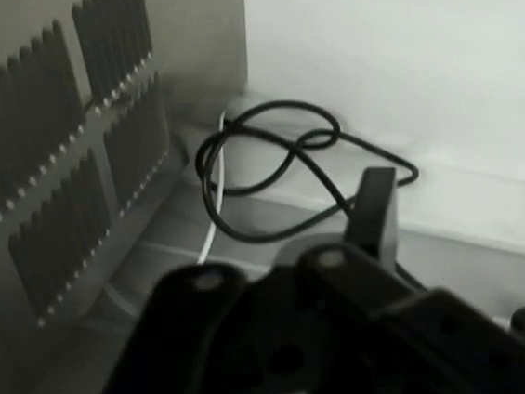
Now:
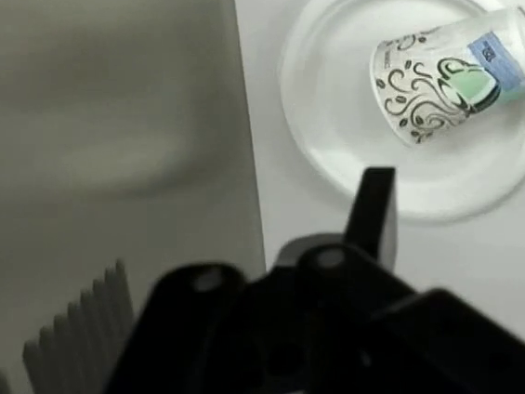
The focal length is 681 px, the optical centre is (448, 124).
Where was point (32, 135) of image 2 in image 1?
out of view
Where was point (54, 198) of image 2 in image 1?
out of view
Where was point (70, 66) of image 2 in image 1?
out of view
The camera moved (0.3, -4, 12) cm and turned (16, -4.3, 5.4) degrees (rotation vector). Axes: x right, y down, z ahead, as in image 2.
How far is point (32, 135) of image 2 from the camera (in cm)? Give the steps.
In image 1: out of view, so can't triangulate
Depth by eye ≈ 35.6 cm
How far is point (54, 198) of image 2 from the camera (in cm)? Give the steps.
In image 1: out of view, so can't triangulate
Depth by eye ≈ 37.6 cm
